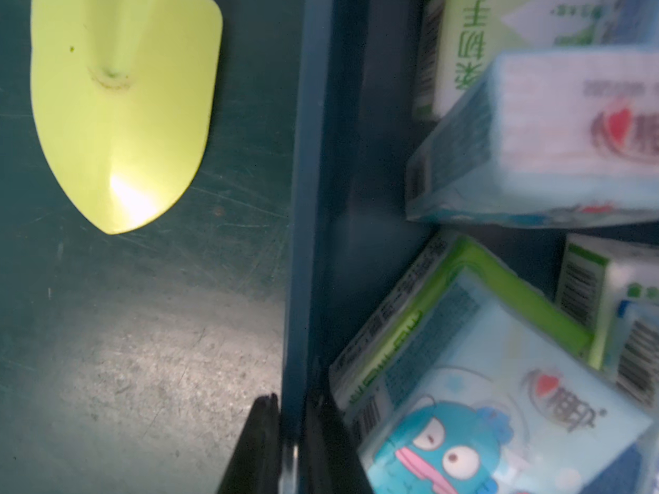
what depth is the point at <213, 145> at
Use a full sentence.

From the viewpoint of this photo, the point at <213, 145> is 13.8 centimetres away.

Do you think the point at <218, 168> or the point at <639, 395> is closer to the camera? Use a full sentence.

In the comparison between the point at <218, 168> and the point at <639, 395>, the closer to the camera is the point at <639, 395>.

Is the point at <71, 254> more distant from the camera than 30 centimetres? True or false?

false

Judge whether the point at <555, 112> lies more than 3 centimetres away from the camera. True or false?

true

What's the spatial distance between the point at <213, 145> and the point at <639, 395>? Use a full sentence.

The vector from the point at <213, 145> to the point at <639, 395> has a length of 15.6 centimetres.

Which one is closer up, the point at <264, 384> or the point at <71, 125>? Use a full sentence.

Comparing how far the point at <264, 384> and the point at <71, 125> are from the camera, the nearer is the point at <71, 125>.

